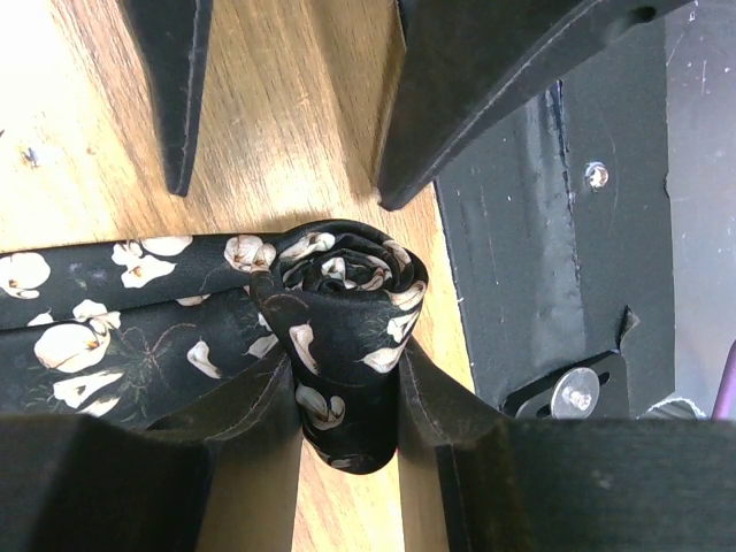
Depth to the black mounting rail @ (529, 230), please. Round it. About 19 cm from the camera.
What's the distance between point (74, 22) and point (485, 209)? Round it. 14 cm
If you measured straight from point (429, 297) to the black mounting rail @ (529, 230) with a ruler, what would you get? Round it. About 5 cm.
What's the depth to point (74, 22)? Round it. Close to 11 cm.
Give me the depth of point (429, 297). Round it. It's 17 cm away.
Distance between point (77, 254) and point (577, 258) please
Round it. My estimate is 19 cm.
